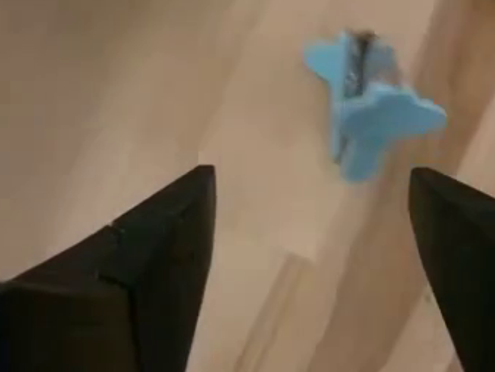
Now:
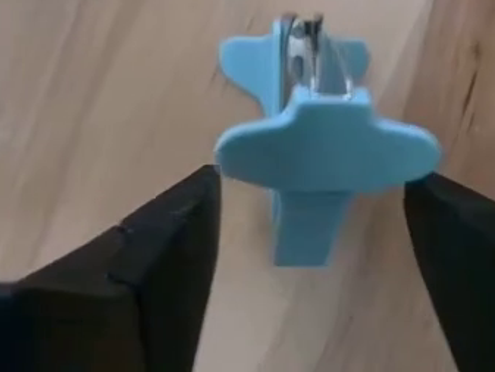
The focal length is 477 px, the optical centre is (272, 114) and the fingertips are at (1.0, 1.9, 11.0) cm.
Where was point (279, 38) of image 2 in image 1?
[344, 46]
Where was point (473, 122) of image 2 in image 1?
[454, 93]
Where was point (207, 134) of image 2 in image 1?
[295, 103]
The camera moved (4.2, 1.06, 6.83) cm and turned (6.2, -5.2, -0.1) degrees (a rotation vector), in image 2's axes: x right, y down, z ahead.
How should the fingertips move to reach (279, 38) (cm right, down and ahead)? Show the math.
Same point in image 1: (344, 46)
Lens distortion: small
Without the rotation = (344, 46) rotated by (-6.2, 5.2, 0.1) degrees = (388, 98)
Parallax in x = 388 - 279 = 109 px
Pixels from centre = 388 - 272 = 116 px
Depth = (focal length * move right - pixels from centre * move ahead) / parallax = (477 * 4.2 - 116 * 6.83) / 109 = (2003.4 - 792.28) / 109 = 1211.12 / 109 = 11.1 cm
Right of the camera = (x - centre x) * depth / focal length = (279 - 272) * 11.1 / 477 = 0.2 cm
Down from the camera = (y - centre y) * depth / focal length = (38 - 114) * 11.1 / 477 = -1.8 cm
Offset = (right, down, depth) - fingertips = (0.2, -1.8, 11.1) - (1.0, 1.9, 11.0) = (-0.8, -3.7, 0.1) cm
Would the fingertips close on that exact spot? no
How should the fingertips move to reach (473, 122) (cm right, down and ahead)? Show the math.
Same point in image 1: (454, 93)
Lens distortion: small
Without the rotation = (454, 93) rotated by (-6.2, 5.2, 0.1) degrees = (506, 145)
Parallax in x = 506 - 473 = 33 px
Pixels from centre = 506 - 272 = 234 px
Depth = (focal length * move right - pixels from centre * move ahead) / parallax = (477 * 4.2 - 234 * 6.83) / 33 = (2003.4 - 1598.22) / 33 = 405.18 / 33 = 12.3 cm
Right of the camera = (x - centre x) * depth / focal length = (473 - 272) * 12.3 / 477 = 5.2 cm
Down from the camera = (y - centre y) * depth / focal length = (122 - 114) * 12.3 / 477 = 0.2 cm
Offset = (right, down, depth) - fingertips = (5.2, 0.2, 12.3) - (1.0, 1.9, 11.0) = (4.2, -1.7, 1.3) cm
Would the fingertips close on that exact spot? no
